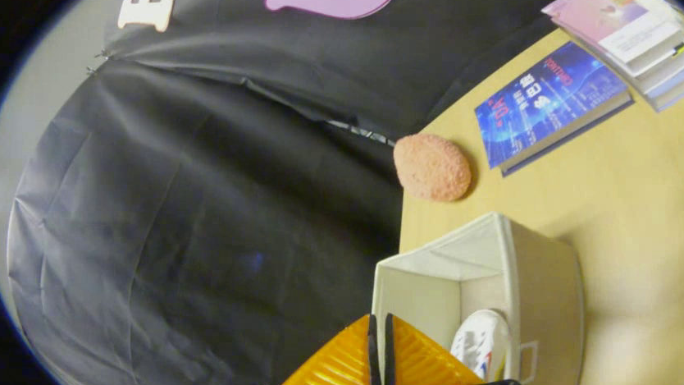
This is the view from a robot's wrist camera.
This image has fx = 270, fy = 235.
[request] please estimate depth for the spot at pixel column 395, row 89
Report lengths in cm. A rough figure will do.
[reply] Roughly 73 cm.
[request] please estimate depth for the box at column 508, row 270
Report lengths in cm. A rough figure will do.
[reply] Roughly 14 cm.
[request] please estimate depth for the spot at pixel column 511, row 85
Report lengths in cm. A rough figure will do.
[reply] Roughly 38 cm.
[request] please estimate depth for the spot at pixel column 318, row 227
Report lengths in cm. A rough figure will do.
[reply] Roughly 71 cm.
[request] please estimate depth for the spot at pixel column 408, row 241
Report lengths in cm. A rough figure will do.
[reply] Roughly 59 cm.
[request] please estimate depth for the spot at pixel column 221, row 46
Report lengths in cm. A rough figure will do.
[reply] Roughly 67 cm.
[request] Which is farther away in this picture, the spot at pixel column 383, row 106 or the spot at pixel column 444, row 283?
[reply] It's the spot at pixel column 383, row 106.
[request] How far is the spot at pixel column 444, row 283 to the spot at pixel column 383, row 106 in cm? A rough figure will do.
[reply] My estimate is 64 cm.
